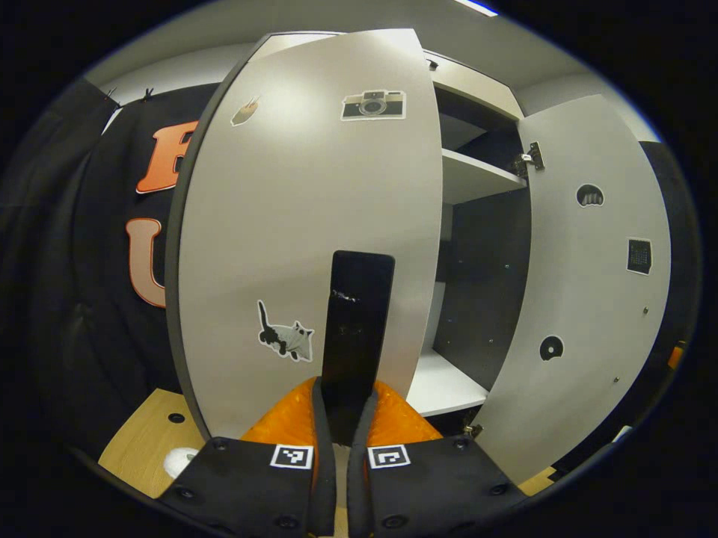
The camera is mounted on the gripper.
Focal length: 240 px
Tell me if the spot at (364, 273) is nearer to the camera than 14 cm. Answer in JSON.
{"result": true}
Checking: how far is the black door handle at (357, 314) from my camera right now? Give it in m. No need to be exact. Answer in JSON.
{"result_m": 0.11}
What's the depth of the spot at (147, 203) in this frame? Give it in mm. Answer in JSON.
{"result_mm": 135}
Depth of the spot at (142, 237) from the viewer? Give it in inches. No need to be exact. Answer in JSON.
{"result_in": 5}
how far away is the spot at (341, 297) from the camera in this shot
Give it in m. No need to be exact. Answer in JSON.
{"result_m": 0.11}
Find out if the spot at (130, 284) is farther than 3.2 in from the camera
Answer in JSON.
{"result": true}
